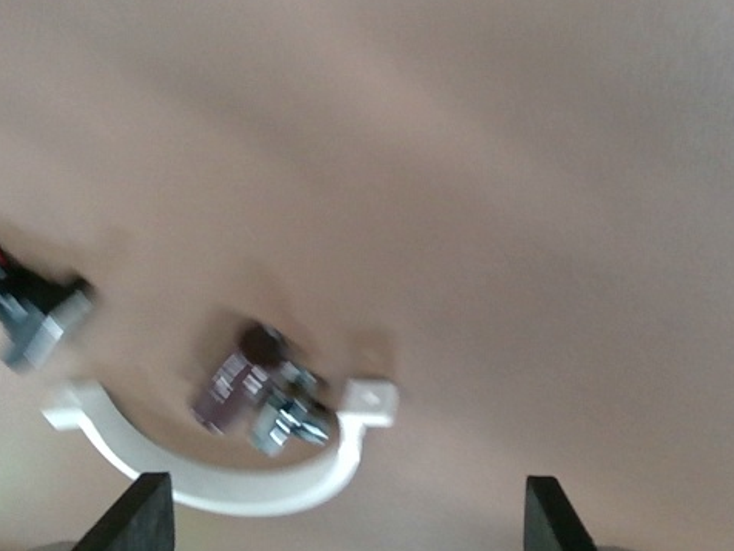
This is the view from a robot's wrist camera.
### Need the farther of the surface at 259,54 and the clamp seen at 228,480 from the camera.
The clamp seen at 228,480.

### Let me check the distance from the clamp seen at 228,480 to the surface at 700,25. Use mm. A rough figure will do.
347mm.

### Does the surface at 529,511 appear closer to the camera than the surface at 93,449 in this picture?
Yes.

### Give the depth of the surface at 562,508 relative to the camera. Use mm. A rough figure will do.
127mm.

